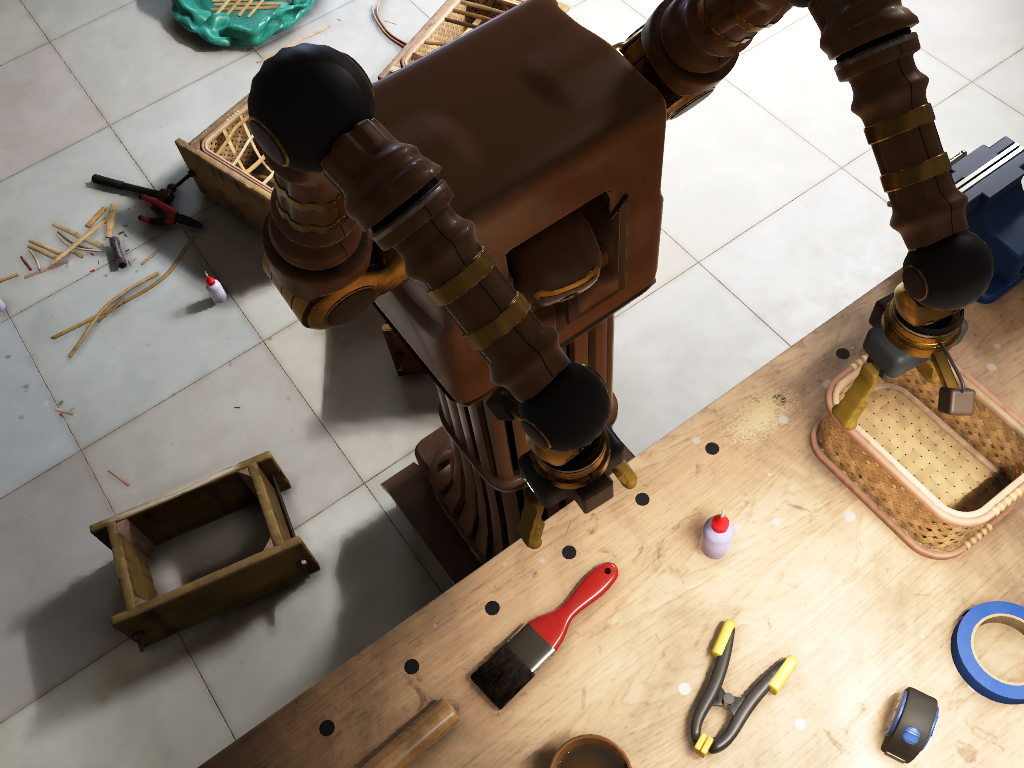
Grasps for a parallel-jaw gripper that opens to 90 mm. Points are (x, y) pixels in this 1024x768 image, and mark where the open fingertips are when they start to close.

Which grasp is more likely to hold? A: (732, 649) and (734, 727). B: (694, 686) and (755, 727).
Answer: B

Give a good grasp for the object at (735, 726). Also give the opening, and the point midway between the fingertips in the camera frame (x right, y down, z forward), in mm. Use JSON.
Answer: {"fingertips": [[698, 677], [762, 717]], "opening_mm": 82, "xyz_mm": [252, 361, 1115]}

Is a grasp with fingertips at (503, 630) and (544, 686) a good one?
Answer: Yes

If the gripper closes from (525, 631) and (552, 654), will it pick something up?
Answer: No

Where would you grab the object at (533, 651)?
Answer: [[520, 615], [568, 660]]

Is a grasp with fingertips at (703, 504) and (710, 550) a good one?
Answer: No

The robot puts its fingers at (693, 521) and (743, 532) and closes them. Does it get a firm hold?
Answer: Yes

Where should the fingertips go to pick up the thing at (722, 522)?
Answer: [[702, 513], [733, 541]]

